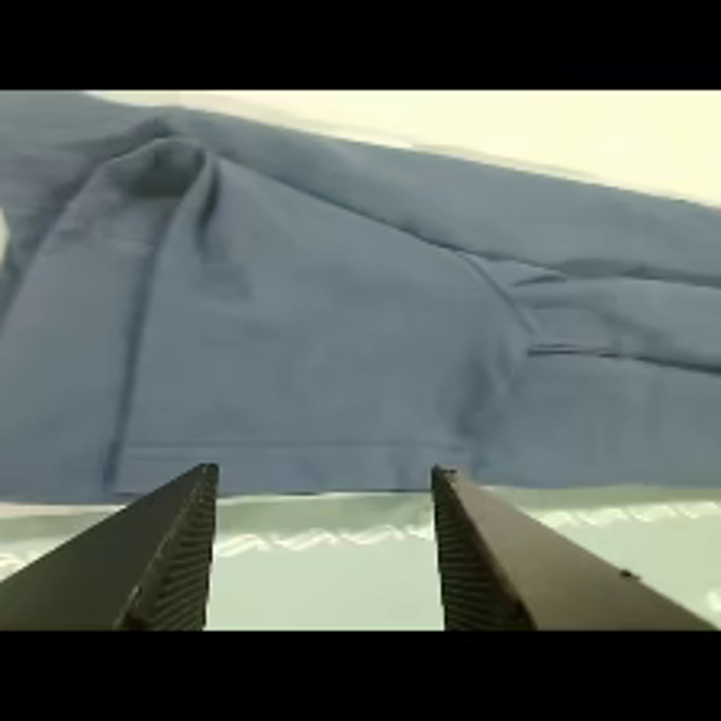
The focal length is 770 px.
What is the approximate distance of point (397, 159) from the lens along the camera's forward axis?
0.391 meters

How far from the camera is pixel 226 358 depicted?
14.10 inches

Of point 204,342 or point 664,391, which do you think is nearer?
point 204,342

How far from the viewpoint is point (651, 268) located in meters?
0.452

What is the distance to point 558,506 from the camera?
1.387 ft

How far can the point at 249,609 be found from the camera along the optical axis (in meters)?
0.358

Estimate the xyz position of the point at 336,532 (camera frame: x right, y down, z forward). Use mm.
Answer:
(0, 78, 376)

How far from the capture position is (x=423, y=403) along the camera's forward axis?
395 millimetres

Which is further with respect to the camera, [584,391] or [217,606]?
[584,391]

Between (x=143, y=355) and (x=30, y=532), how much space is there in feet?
0.290

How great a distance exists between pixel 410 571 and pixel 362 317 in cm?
13.0

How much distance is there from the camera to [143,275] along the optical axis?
1.131 ft

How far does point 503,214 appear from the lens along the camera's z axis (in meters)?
0.414

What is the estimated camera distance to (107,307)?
0.339m

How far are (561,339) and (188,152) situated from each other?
8.74 inches

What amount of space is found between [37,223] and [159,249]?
2.05 inches

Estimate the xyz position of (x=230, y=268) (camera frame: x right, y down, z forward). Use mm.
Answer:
(-49, -48, 360)

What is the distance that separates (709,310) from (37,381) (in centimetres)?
38.1

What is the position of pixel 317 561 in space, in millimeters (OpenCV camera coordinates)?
(-9, 91, 372)

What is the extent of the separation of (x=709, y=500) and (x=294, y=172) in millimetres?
311
